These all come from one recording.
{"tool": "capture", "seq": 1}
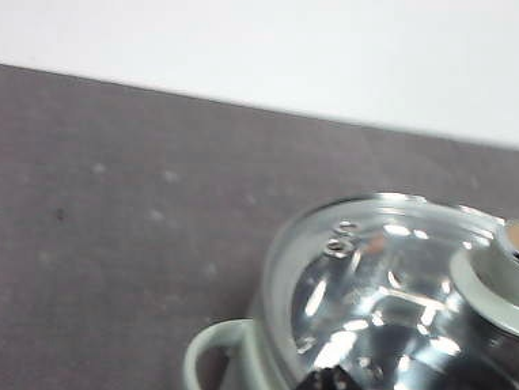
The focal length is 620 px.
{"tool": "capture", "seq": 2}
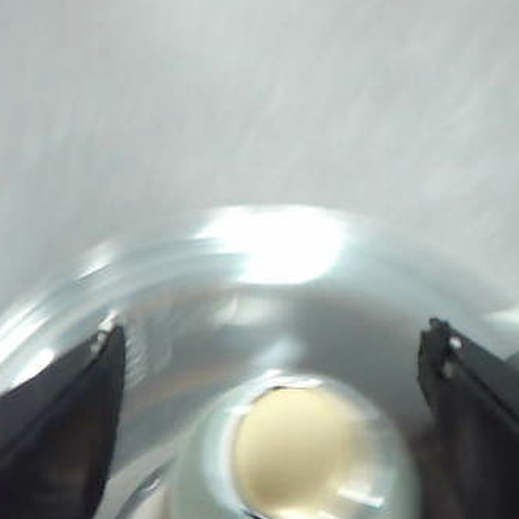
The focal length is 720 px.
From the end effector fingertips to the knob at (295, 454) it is 62 mm.
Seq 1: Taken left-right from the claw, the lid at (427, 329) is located 62 mm right.
